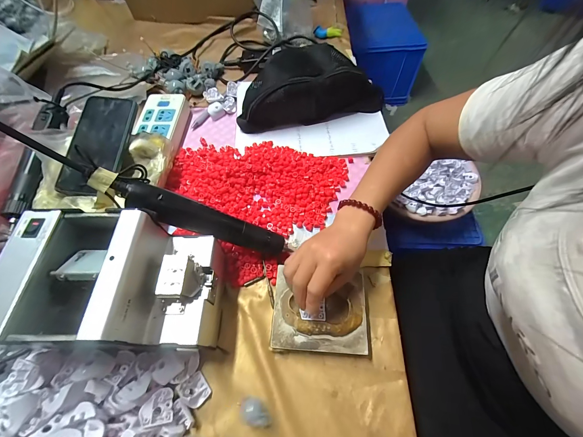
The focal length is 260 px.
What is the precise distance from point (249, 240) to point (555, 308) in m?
0.305

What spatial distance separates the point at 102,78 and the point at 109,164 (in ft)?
1.212

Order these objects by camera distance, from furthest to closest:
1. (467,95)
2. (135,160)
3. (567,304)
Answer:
(135,160) > (467,95) > (567,304)

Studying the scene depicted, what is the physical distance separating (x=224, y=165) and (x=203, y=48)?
1.690 ft

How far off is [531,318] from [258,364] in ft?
0.926

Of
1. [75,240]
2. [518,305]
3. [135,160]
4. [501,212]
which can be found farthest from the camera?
[501,212]

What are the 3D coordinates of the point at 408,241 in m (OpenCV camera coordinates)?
(0.383, 0.076, 0.857)

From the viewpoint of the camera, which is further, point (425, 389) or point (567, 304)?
point (425, 389)

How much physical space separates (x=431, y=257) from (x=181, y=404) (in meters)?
0.470

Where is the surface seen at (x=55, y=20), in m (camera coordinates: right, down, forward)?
(-0.658, -0.551, 0.726)

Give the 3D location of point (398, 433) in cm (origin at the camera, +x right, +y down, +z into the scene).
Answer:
(12.1, 24.2, 29.4)

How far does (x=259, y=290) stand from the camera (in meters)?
0.370

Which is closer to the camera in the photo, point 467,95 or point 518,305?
point 518,305

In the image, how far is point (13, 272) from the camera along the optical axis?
9.64 inches

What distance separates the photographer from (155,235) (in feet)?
1.043

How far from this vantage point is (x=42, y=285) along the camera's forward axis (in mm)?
251

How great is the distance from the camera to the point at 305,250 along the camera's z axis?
0.972 feet

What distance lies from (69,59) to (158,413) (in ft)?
2.991

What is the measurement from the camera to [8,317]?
22.6cm

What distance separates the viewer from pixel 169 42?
84.2 cm

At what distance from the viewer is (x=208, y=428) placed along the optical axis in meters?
0.298

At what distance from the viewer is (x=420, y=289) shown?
17.37 inches

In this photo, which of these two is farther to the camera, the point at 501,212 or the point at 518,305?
the point at 501,212
